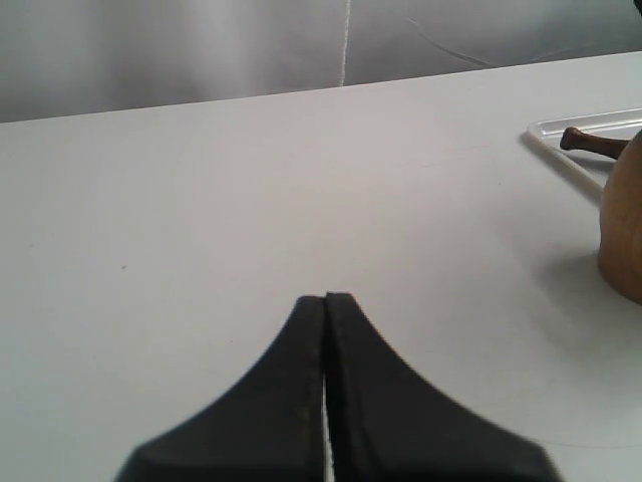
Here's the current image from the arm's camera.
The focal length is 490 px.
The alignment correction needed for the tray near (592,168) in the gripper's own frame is 10.0 in right and 1.9 in down.
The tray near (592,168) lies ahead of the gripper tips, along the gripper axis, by 13.9 in.
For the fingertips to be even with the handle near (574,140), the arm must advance 14.1 in.
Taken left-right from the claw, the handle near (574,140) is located 9.3 in right.
